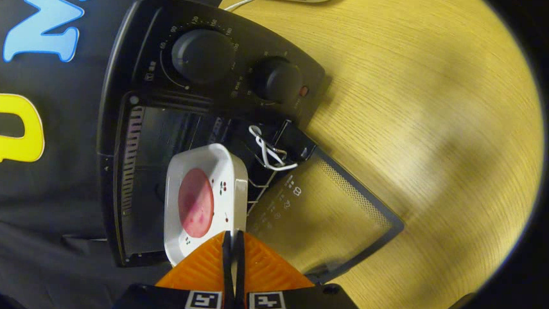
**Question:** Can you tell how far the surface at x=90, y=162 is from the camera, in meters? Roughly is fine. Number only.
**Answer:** 0.46

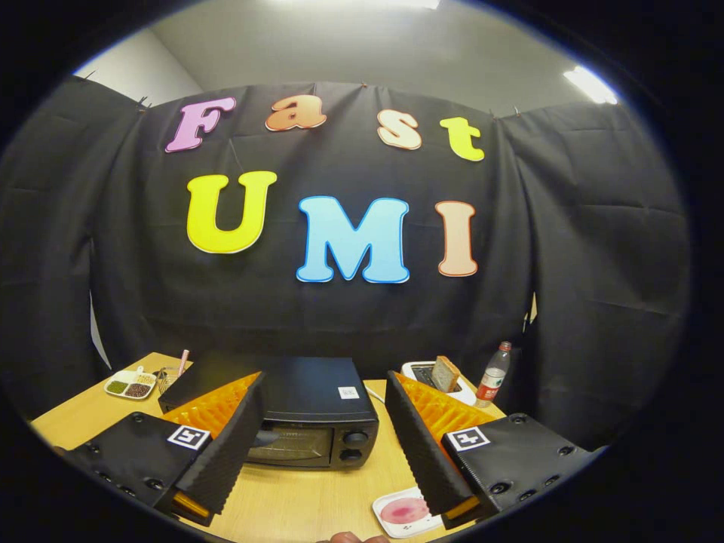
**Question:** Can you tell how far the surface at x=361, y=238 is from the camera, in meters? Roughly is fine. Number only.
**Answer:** 0.75

